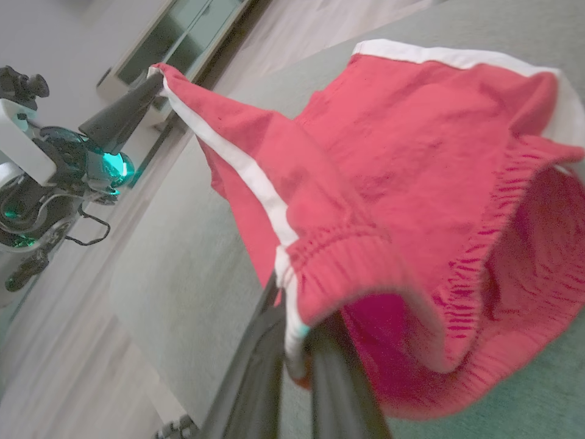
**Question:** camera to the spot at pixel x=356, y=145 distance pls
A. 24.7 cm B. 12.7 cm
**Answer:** A

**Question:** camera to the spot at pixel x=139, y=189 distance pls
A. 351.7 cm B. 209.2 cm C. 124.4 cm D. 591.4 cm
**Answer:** B

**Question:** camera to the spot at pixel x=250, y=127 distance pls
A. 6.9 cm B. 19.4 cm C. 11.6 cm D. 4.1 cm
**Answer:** B

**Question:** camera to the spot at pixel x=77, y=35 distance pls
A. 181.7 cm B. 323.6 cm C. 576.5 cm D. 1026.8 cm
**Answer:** A

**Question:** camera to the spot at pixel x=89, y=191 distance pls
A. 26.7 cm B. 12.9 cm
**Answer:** A

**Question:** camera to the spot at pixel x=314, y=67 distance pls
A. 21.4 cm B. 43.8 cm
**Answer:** B

